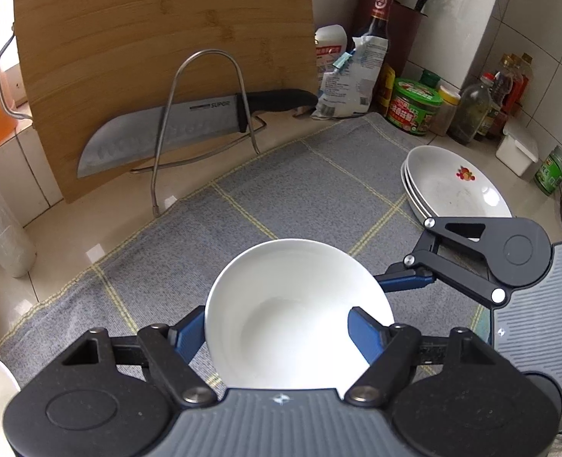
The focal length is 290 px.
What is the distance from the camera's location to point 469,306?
0.256 meters

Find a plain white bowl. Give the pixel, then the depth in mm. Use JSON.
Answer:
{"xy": [296, 311], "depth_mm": 169}

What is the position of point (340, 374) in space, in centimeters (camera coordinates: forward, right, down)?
(14.6, 3.4, 8.3)

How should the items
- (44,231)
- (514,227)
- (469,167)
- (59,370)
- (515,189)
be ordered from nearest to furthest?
(59,370), (514,227), (44,231), (469,167), (515,189)

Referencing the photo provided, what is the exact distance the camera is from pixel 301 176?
1.115ft

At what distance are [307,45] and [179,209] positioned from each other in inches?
10.86

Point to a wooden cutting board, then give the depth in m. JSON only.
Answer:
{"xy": [162, 63], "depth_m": 0.214}

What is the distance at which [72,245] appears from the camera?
23.7 centimetres

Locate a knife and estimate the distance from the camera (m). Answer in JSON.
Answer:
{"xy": [177, 128], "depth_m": 0.249}

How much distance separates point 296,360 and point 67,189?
0.746ft

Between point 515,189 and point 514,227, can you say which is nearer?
point 514,227

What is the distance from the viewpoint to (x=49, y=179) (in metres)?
0.243

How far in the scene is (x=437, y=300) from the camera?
25.6 centimetres

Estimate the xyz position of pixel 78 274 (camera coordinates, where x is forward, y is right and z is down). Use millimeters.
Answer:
(219, -194, 41)

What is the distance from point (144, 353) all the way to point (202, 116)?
239 mm

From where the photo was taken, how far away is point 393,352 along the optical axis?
3.07 inches

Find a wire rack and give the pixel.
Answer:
(204, 109)

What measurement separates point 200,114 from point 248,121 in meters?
0.059

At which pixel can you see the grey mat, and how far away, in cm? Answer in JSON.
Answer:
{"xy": [284, 201], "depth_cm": 31.1}

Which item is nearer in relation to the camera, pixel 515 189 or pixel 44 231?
pixel 44 231

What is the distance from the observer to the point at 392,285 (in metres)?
0.169

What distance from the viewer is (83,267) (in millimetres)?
224
